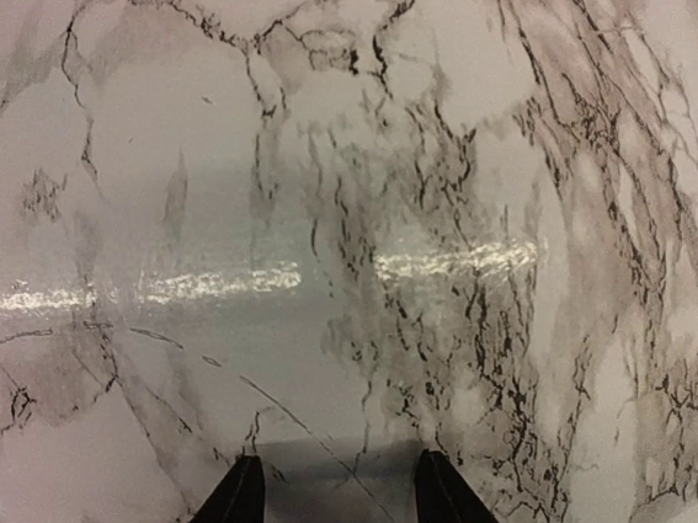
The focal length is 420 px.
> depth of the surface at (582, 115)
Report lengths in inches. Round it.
Around 4 in.
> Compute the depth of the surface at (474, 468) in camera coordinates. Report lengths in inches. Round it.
Around 4 in.
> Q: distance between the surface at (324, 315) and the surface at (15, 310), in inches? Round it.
Around 3 in.
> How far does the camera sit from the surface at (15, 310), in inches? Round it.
Around 4 in.
